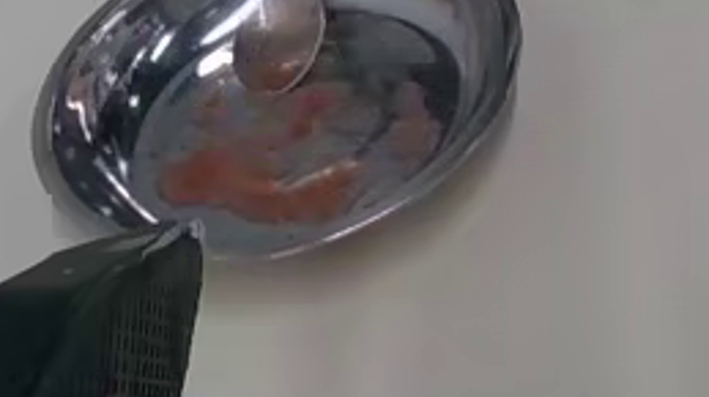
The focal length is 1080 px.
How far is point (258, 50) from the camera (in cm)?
34.0
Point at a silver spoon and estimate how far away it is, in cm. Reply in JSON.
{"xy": [280, 39], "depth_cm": 34.0}
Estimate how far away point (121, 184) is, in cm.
30.2
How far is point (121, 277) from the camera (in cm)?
8.0
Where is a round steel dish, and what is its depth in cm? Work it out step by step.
Pixel: (151, 135)
Edges: (41, 178), (512, 1)
Span in the image = sqrt((512 - 41)^2 + (178 - 1)^2) = 503 px
Physical span: about 13.8 cm
Depth = focal length * physical span / span in the image = 1080 * 13.8 / 503 = 29.6 cm
